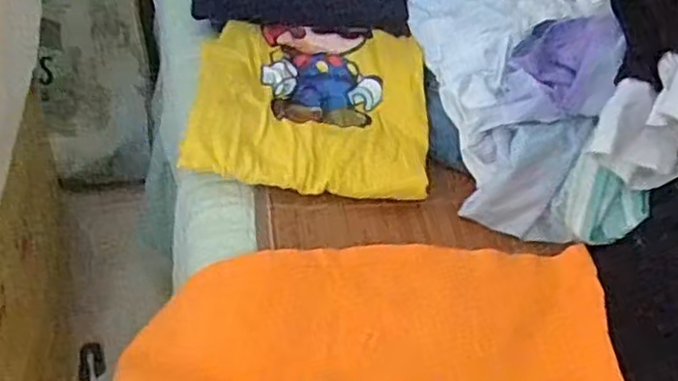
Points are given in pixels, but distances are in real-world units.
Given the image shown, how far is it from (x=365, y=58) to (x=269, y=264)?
0.23 metres

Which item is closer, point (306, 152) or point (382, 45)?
point (306, 152)

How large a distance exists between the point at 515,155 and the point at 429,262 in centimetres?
11.1

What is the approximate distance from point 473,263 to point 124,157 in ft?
2.28

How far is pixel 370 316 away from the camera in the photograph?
0.55 metres

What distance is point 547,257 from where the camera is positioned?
58.3 cm

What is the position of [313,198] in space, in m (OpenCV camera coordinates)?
(-0.022, 0.007, 0.616)

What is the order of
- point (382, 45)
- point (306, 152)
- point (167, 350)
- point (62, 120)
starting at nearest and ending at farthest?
point (167, 350)
point (306, 152)
point (382, 45)
point (62, 120)

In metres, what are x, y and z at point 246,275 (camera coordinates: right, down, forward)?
(-0.074, 0.068, 0.565)

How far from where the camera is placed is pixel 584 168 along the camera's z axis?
56.4cm

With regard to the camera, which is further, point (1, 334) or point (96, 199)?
point (96, 199)

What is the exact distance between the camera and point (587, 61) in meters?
0.54

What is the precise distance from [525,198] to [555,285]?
0.241ft

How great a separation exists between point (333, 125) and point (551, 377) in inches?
10.82

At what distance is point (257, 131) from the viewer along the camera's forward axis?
0.61 m

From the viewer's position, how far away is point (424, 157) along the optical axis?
24.47 inches

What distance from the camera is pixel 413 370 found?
0.52 metres

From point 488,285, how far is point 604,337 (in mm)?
95

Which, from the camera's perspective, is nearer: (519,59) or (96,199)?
(519,59)

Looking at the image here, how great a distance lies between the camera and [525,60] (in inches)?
22.36

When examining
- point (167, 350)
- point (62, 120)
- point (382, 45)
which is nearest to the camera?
point (167, 350)

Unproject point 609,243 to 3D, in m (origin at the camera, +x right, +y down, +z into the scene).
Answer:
(0.217, 0.042, 0.569)

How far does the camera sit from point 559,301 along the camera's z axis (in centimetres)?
55.6
